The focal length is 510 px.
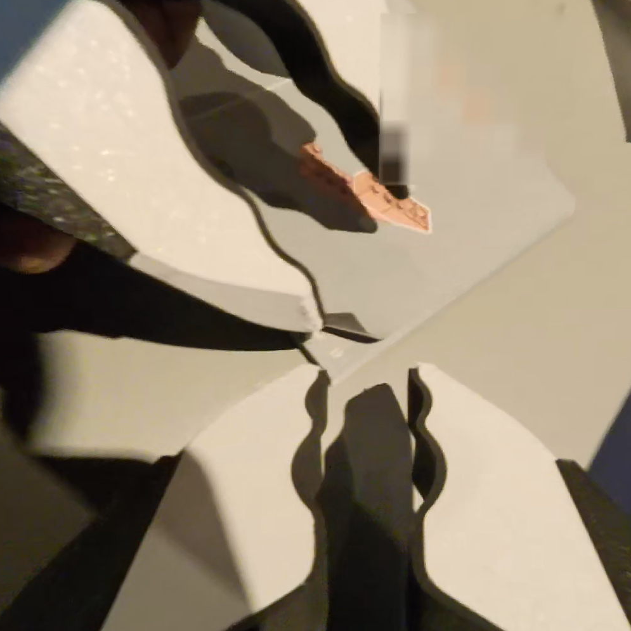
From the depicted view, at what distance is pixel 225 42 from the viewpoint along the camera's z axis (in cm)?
20.1

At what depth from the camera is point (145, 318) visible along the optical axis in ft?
0.510

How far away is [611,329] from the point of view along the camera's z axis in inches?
7.30

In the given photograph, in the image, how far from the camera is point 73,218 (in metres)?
0.100

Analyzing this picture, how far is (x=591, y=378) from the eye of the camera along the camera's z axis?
17.4cm

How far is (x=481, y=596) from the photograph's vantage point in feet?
0.202

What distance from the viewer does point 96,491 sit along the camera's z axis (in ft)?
0.434

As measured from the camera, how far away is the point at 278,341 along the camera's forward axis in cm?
15.9
